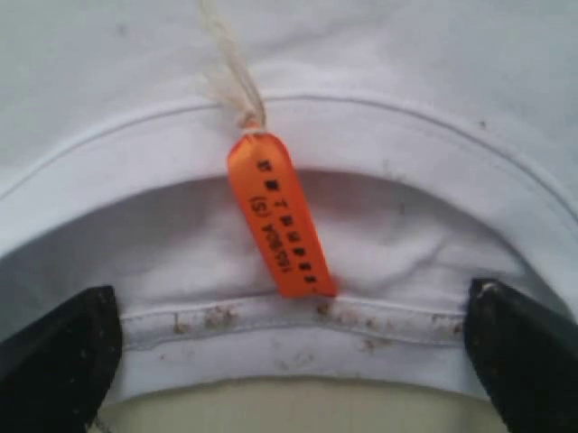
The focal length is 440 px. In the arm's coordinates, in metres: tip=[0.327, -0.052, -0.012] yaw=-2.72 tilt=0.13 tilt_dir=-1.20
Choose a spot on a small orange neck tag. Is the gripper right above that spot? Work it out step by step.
Small orange neck tag: pixel (275, 216)
Going straight down, the gripper lands at: (293, 309)
Offset right in the picture: about -0.005 m
Offset up in the picture: about 0.031 m
Picture right, in the arm's axes = (cos(yaw), sin(yaw)) = (cos(-2.72), sin(-2.72)) = (-0.912, -0.409)
Picture up, in the arm's axes = (-sin(yaw), cos(yaw)) = (0.409, -0.912)
Move = offset right * picture right + offset up * picture up = -0.005 * (-0.912, -0.409) + 0.031 * (0.409, -0.912) = (0.017, -0.026) m
New position = tip + move = (0.327, -0.052) + (0.017, -0.026) = (0.344, -0.078) m
Distance to move = sqrt(0.017^2 + (-0.026)^2) = 0.031 m
Lined up (within 0.02 m)? 0.031 >= 0.02, so no
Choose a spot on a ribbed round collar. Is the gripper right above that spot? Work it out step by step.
Ribbed round collar: pixel (407, 136)
Going straight down, the gripper lands at: (293, 309)
Offset right in the picture: about 0.028 m
Offset up in the picture: about 0.048 m
Picture right, in the arm's axes = (cos(yaw), sin(yaw)) = (cos(-2.72), sin(-2.72)) = (-0.912, -0.409)
Picture up, in the arm's axes = (-sin(yaw), cos(yaw)) = (0.409, -0.912)
Move = offset right * picture right + offset up * picture up = 0.028 * (-0.912, -0.409) + 0.048 * (0.409, -0.912) = (-0.006, -0.055) m
New position = tip + move = (0.327, -0.052) + (-0.006, -0.055) = (0.321, -0.107) m
Distance to move = sqrt((-0.006)^2 + (-0.055)^2) = 0.055 m
Lined up (within 0.02 m)? 0.055 >= 0.02, so no
